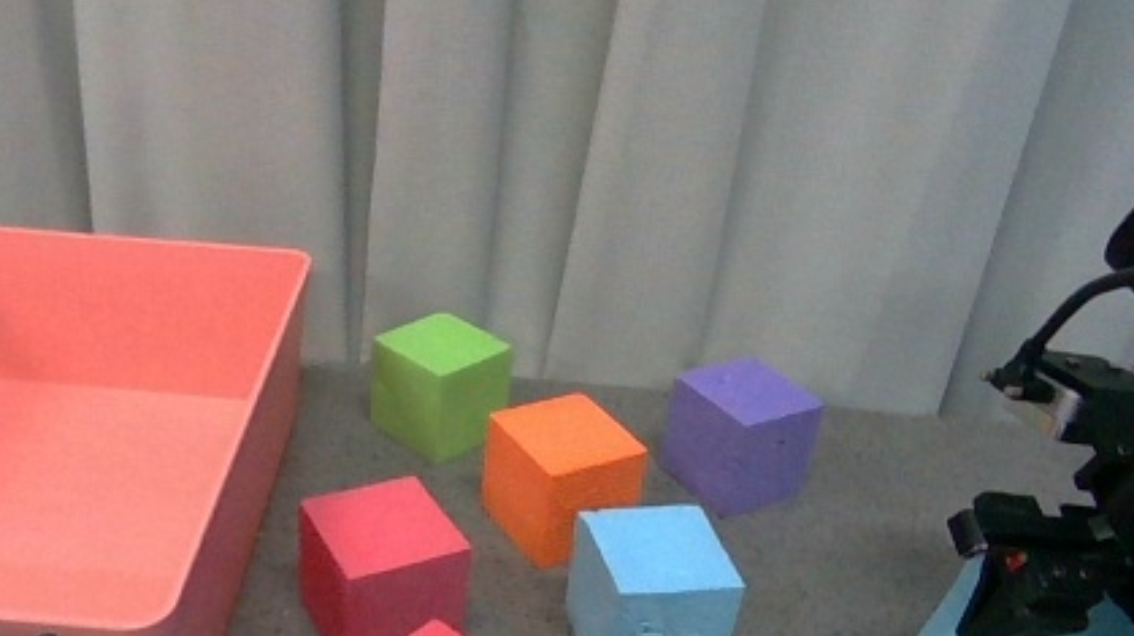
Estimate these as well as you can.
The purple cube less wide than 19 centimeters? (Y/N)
Y
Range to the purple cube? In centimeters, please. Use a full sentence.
The camera's distance to the purple cube comes out to 57.5 centimeters.
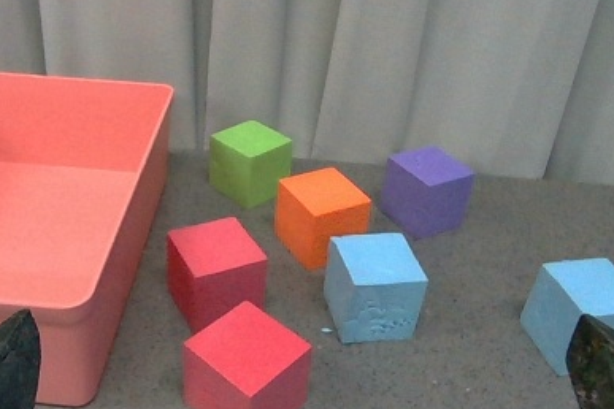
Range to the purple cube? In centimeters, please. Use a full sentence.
The camera's distance to the purple cube comes out to 57.8 centimeters.
